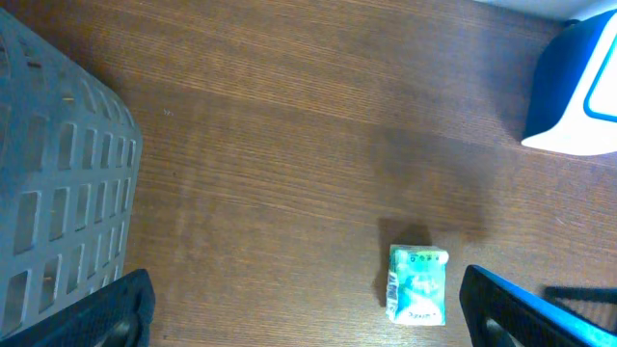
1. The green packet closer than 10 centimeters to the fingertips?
No.
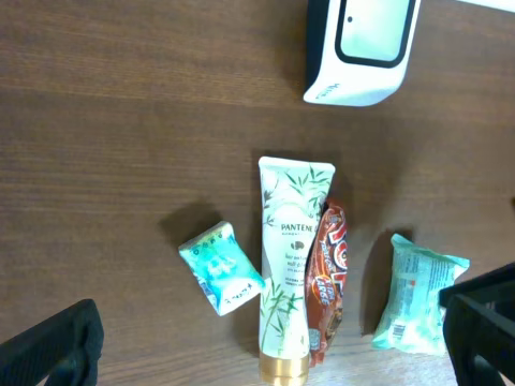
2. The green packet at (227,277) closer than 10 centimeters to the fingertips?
No.
